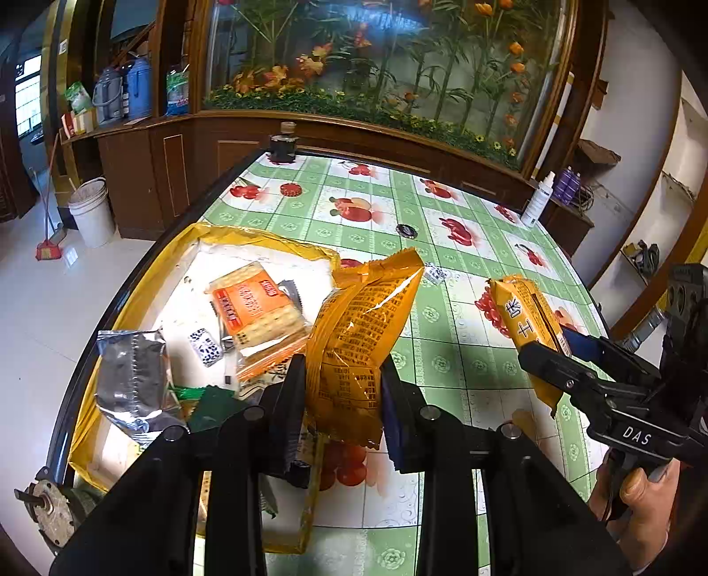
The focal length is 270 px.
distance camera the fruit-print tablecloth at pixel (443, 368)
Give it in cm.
Roughly 26.7 cm
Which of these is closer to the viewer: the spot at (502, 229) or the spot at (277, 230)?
The spot at (277, 230)
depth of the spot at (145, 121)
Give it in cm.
Roughly 92.0 cm
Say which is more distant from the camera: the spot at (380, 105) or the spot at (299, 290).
The spot at (380, 105)
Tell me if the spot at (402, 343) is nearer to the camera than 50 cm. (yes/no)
Yes
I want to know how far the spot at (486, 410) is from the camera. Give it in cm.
Roughly 23.6 cm
